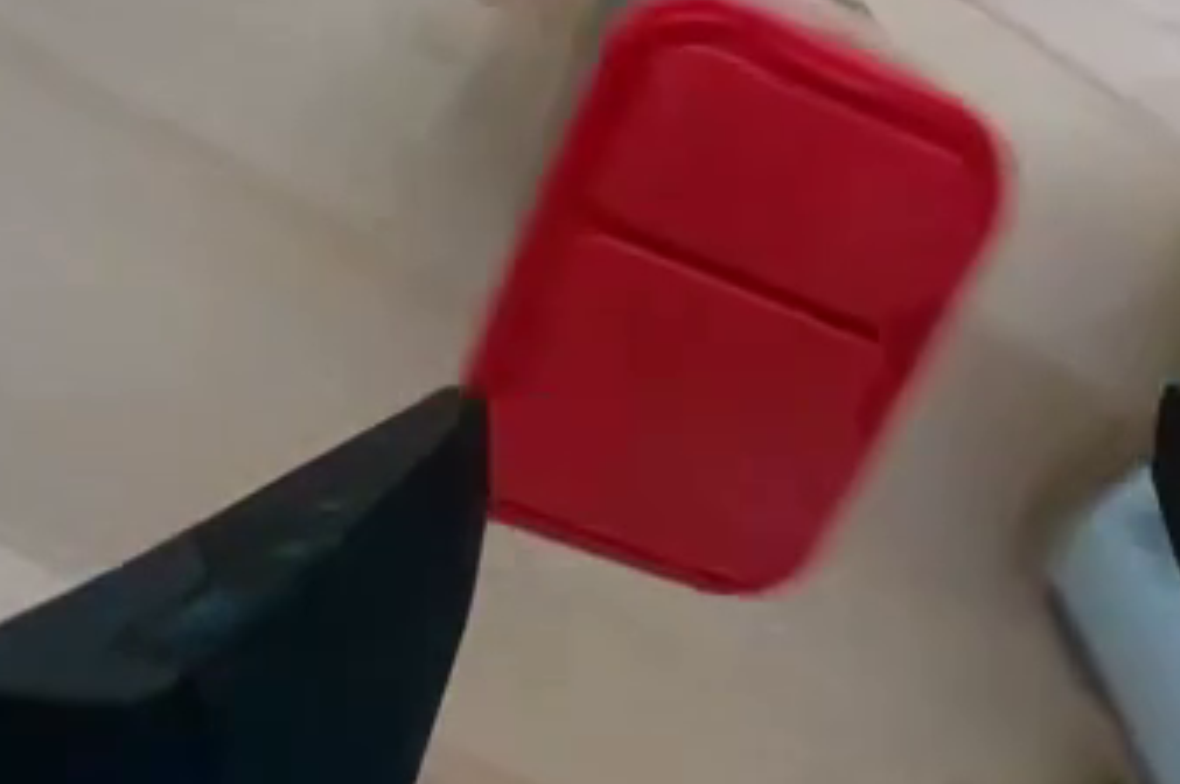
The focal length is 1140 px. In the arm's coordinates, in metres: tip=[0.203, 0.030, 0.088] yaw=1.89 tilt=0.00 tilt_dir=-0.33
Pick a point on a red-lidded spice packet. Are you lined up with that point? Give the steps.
Red-lidded spice packet: at (737, 288)
Spot straight below the gripper: (833, 325)
Gap right in the image ≈ -0.011 m
Gap up in the image ≈ 0.005 m
Image right, in the arm's axes = (cos(yaw), sin(yaw)) = (cos(1.89), sin(1.89)) = (-0.314, 0.949)
Image up, in the arm's axes = (-sin(yaw), cos(yaw)) = (-0.949, -0.314)
Move = gap right * image right + gap up * image up = -0.011 * (-0.314, 0.949) + 0.005 * (-0.949, -0.314) = (-0.001, -0.012) m
Goal = tip + move = (0.203, 0.030) + (-0.001, -0.012) = (0.202, 0.018) m
Distance to move = sqrt((-0.001)^2 + (-0.012)^2) = 0.012 m
Lined up (within 0.02 m)? 0.012 < 0.02, so yes
